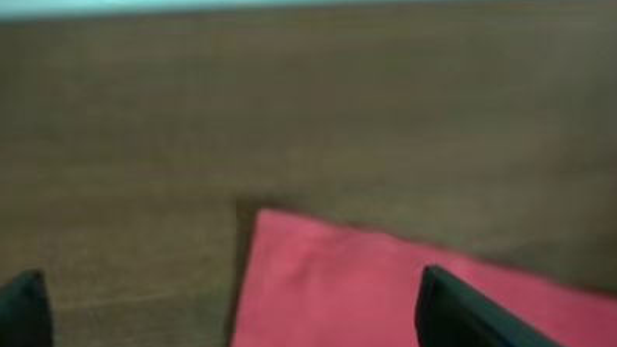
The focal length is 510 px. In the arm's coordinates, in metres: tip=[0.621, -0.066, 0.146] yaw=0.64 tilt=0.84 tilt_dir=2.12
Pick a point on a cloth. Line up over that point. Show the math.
Cloth: pixel (324, 338)
Spot straight below the gripper: (198, 308)
Offset right in the image ≈ 0.059 m
Offset up in the image ≈ -0.013 m
Image right, in the arm's axes = (cos(yaw), sin(yaw)) = (cos(0.64), sin(0.64)) = (0.802, 0.597)
Image up, in the arm's axes = (-sin(yaw), cos(yaw)) = (-0.597, 0.802)
Move = offset right × image right + offset up × image up = 0.059 × (0.802, 0.597) + (-0.013) × (-0.597, 0.802) = (0.055, 0.025) m
New position = tip + move = (0.621, -0.066) + (0.055, 0.025) = (0.676, -0.041) m
Distance to move = √(0.055² + 0.025²) = 0.060 m
Lined up already (within 0.02 m)? 0.060 ≥ 0.02, so no
